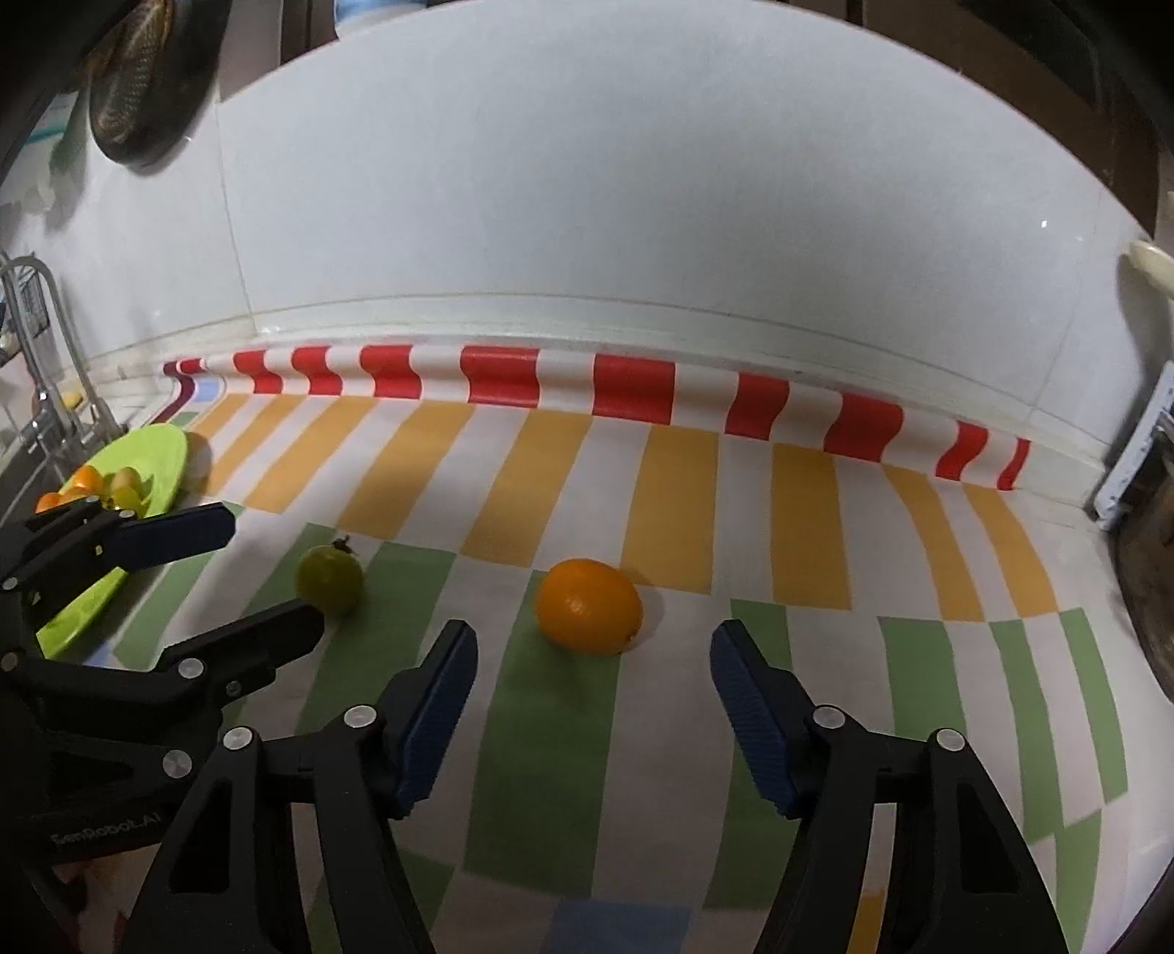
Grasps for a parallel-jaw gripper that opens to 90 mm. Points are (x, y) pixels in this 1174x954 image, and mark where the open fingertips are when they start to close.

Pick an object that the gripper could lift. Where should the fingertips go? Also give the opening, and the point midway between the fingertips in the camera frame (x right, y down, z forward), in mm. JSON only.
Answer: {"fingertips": [[485, 594], [694, 638]], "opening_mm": 76, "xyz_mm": [-2, 39, 155]}

